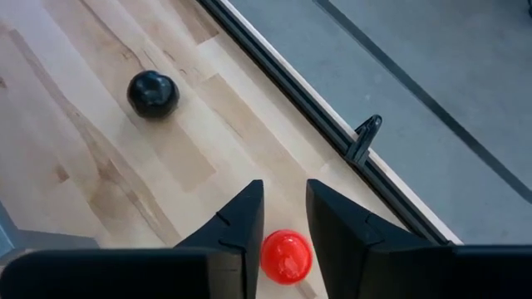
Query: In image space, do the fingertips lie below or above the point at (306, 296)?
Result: above
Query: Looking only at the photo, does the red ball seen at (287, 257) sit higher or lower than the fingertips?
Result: lower
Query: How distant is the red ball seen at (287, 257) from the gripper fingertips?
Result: 18.5 cm
